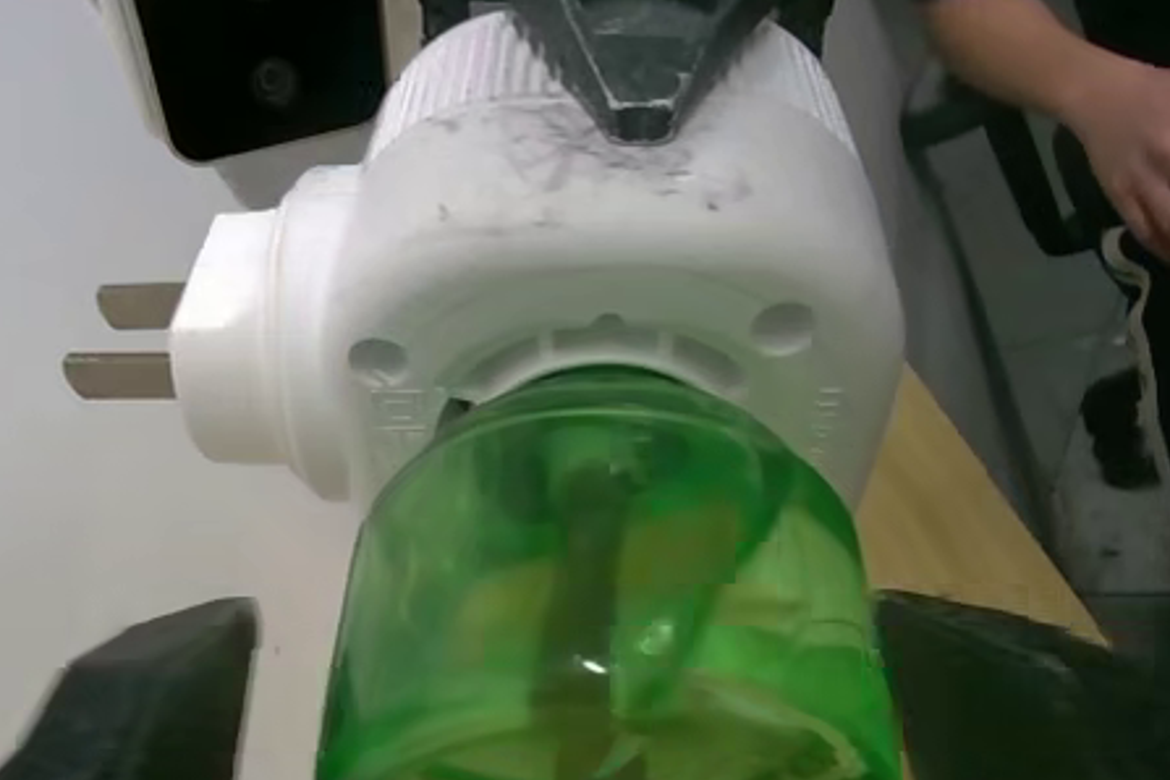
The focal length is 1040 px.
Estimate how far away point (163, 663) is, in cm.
8.3
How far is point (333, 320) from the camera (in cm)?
9.6
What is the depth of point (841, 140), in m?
0.096
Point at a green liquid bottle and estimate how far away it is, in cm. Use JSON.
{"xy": [608, 705], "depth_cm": 7.8}
